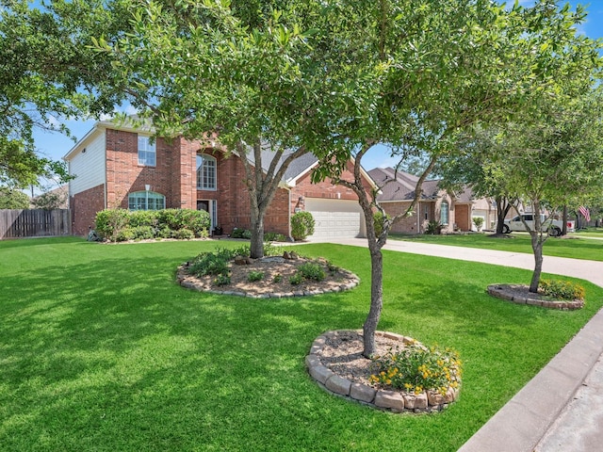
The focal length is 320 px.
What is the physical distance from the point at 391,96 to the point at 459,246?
13.7 m

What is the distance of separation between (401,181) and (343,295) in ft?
68.7

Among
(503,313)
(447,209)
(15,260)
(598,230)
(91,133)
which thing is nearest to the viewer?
(503,313)

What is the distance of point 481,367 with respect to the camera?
143 inches

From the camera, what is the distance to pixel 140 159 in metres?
17.8

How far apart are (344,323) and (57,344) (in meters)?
3.75

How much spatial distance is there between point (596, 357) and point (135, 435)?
5.32m

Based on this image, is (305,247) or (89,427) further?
(305,247)

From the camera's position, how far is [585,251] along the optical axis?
14.0 metres

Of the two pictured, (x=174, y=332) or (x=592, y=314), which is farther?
(x=592, y=314)

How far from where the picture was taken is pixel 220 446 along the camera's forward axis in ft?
7.68

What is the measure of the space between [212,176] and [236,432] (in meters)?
19.2

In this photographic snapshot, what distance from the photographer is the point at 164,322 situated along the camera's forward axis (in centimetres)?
475

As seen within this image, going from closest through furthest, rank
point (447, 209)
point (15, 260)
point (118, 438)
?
point (118, 438)
point (15, 260)
point (447, 209)

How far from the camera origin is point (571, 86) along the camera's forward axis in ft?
13.2

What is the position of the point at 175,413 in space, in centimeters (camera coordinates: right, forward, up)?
(-105, 269, -157)

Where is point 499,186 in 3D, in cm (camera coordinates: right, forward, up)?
(456, 743, 90)

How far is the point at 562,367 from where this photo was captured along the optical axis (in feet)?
12.3

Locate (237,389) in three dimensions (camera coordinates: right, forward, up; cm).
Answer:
(-60, 306, -155)

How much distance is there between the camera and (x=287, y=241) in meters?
15.7

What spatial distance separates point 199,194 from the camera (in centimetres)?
1952

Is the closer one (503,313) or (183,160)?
(503,313)

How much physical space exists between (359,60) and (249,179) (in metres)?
5.41
